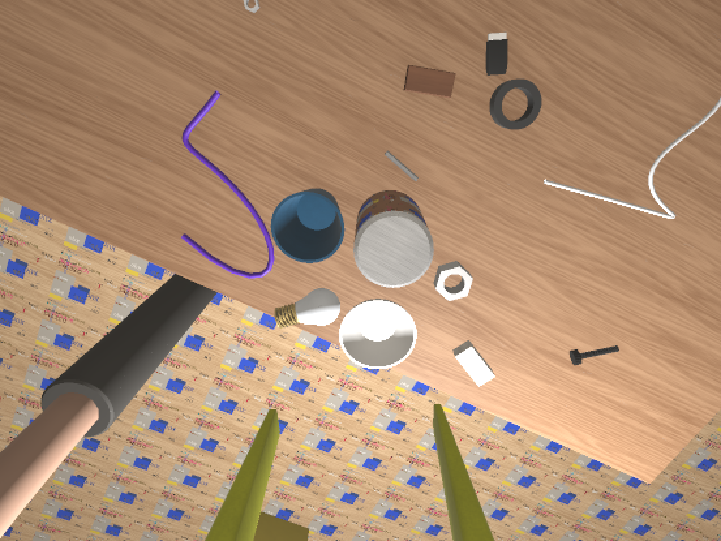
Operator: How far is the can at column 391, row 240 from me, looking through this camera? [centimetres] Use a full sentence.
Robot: From the viewpoint of this photo, the can at column 391, row 240 is 41.2 cm away.
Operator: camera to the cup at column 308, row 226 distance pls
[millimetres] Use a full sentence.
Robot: The estimated depth of the cup at column 308, row 226 from the camera is 519 mm.
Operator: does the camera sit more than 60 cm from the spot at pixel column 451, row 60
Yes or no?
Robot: No.
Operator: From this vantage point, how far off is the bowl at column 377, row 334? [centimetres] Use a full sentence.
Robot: The estimated depth of the bowl at column 377, row 334 from the camera is 56.5 cm.
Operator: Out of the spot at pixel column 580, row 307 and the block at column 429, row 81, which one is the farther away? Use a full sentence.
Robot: Of the spot at pixel column 580, row 307 and the block at column 429, row 81, the more remote from the camera is the spot at pixel column 580, row 307.
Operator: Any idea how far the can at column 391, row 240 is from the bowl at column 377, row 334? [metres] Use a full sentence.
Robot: In the real scene, the can at column 391, row 240 and the bowl at column 377, row 334 are separated by 0.186 m, point to point.
